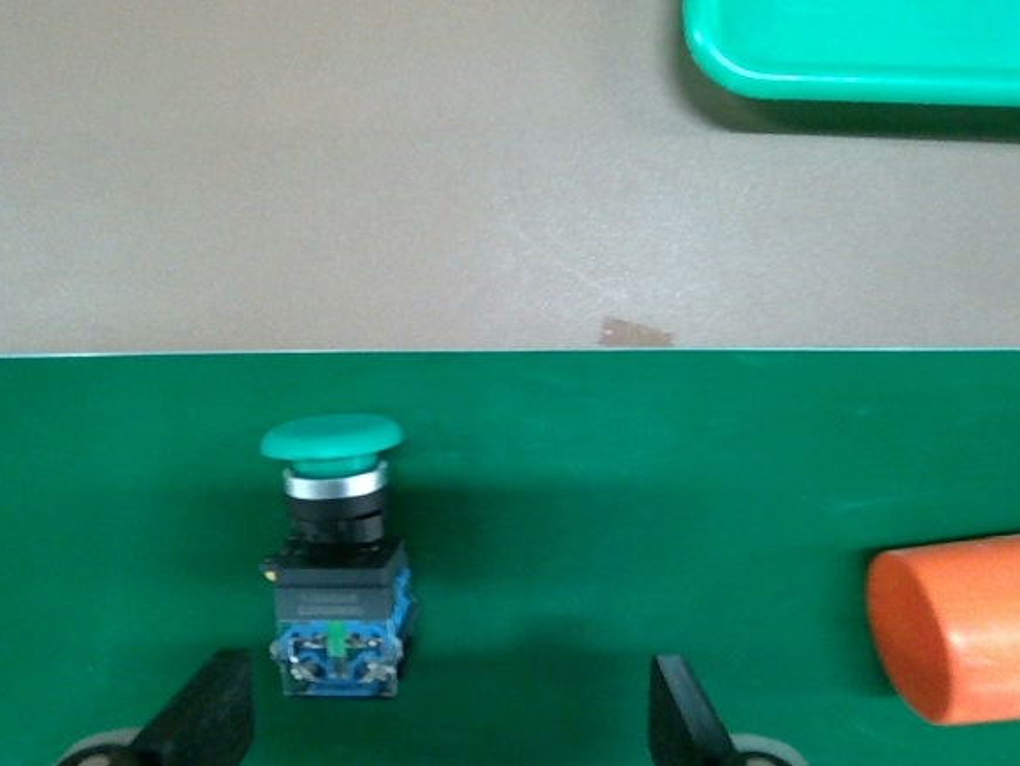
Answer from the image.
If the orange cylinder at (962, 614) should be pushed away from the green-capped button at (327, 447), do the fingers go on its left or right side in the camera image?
left
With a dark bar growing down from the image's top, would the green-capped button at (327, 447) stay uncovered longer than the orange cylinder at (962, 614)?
no
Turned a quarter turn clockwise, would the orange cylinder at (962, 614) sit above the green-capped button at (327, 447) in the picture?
no
